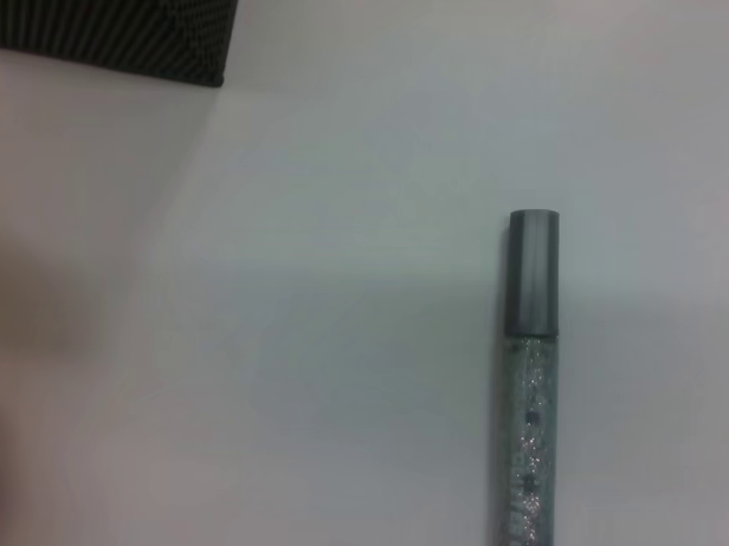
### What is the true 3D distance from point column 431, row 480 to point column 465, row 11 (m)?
0.131

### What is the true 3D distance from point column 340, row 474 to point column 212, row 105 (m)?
0.110

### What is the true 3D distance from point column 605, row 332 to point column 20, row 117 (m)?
0.176

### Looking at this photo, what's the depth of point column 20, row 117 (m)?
0.210

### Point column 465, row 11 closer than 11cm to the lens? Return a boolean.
False

